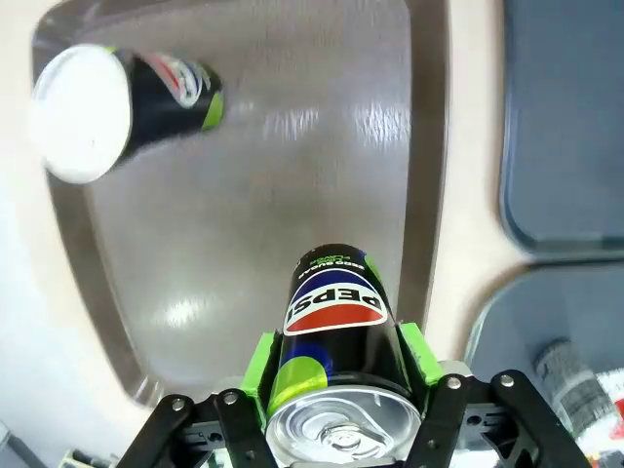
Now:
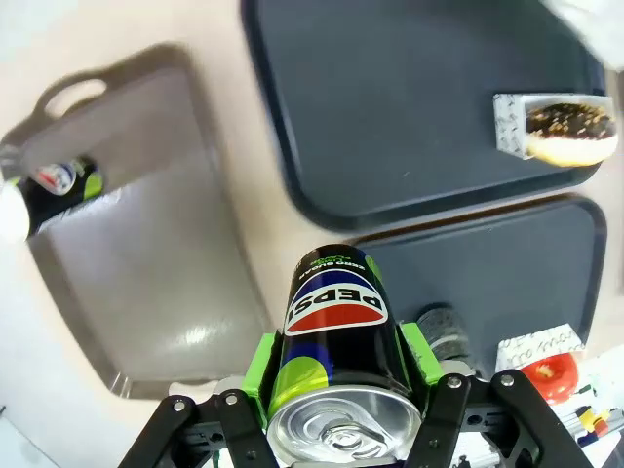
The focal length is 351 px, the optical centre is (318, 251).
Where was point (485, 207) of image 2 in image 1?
out of view
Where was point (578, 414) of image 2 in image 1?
hidden
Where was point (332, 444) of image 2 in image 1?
moved
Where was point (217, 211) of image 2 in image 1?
[393, 195]
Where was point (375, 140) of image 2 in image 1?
[579, 164]
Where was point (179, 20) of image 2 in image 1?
out of view
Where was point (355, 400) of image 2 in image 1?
moved
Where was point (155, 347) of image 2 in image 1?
[218, 355]
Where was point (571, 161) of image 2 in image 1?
out of view
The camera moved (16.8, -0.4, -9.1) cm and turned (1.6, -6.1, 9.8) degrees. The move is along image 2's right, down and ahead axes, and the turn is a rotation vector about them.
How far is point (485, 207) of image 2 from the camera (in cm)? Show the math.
Match in image 1: out of view, so can't triangulate
Estimated depth ≈ 31.3 cm
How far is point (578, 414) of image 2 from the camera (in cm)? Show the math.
Match in image 1: hidden, so can't triangulate
Estimated depth ≈ 66.9 cm
